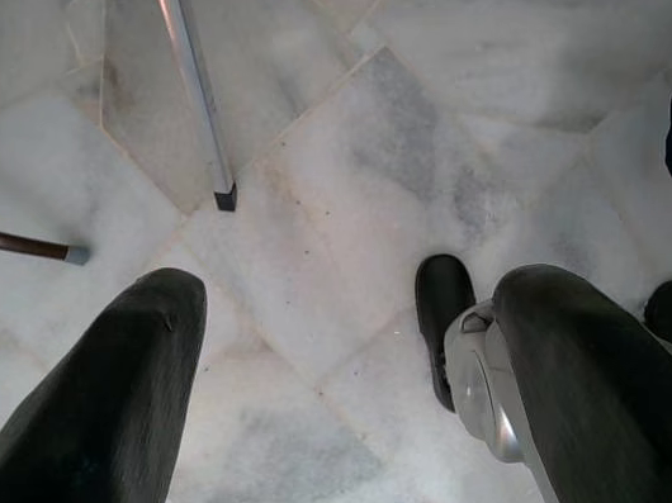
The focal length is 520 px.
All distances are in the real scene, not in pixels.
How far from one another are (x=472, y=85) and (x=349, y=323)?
1.085 ft

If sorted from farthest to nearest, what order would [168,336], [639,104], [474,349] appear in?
[639,104], [474,349], [168,336]

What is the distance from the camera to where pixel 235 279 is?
2.153ft

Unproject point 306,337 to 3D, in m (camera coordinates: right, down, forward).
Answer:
(-0.038, 0.109, 0.653)

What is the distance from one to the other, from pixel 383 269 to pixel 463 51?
285mm

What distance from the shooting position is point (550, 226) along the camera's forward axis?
634 mm

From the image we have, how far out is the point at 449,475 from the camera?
649 millimetres

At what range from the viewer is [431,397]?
646 mm

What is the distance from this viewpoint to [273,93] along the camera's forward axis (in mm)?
646

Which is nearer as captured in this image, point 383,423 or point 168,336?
point 168,336

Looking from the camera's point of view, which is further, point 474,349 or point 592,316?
point 474,349

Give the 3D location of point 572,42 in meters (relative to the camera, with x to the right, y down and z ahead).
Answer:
(0.285, -0.253, 0.628)

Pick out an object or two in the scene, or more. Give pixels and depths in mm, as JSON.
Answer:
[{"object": "pale marble floor", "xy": [326, 137], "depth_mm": 645}]

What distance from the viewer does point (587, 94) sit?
2.060ft

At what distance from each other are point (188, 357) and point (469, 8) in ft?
2.158

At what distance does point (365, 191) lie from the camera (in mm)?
645

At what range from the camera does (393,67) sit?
2.095 ft

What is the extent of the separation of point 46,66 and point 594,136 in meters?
0.702
